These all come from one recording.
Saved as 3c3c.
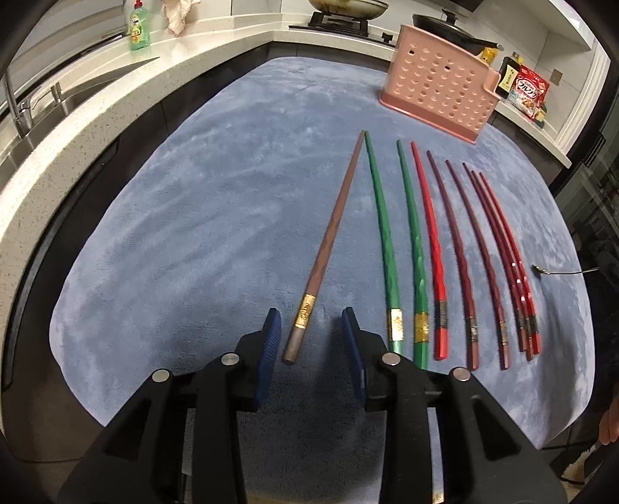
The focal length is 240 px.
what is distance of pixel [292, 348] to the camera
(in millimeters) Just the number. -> 120
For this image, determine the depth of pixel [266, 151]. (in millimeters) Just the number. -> 201
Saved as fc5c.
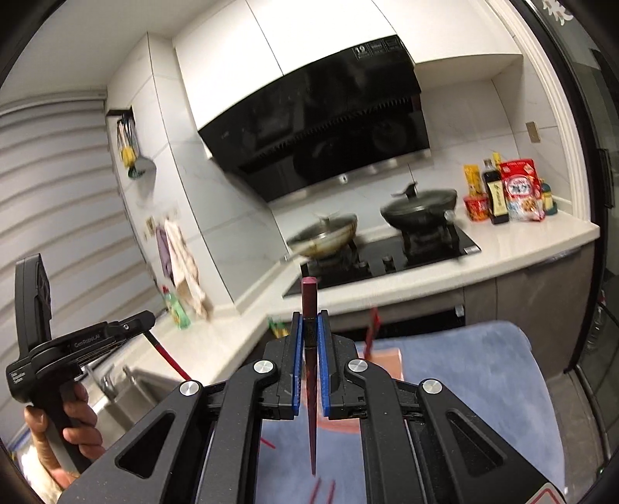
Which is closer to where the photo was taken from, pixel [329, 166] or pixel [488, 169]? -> pixel [488, 169]
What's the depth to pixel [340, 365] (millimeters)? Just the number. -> 82
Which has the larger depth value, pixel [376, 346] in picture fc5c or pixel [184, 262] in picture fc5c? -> pixel [184, 262] in picture fc5c
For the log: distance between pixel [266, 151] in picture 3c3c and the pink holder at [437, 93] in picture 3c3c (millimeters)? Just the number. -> 278
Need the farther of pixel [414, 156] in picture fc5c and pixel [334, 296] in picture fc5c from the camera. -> pixel [414, 156] in picture fc5c
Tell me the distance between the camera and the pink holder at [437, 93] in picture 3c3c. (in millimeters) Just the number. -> 260
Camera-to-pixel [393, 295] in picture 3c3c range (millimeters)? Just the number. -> 141
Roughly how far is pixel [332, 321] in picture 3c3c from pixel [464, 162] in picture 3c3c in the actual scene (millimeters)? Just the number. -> 288
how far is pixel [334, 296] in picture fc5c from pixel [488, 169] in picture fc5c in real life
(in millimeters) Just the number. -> 796
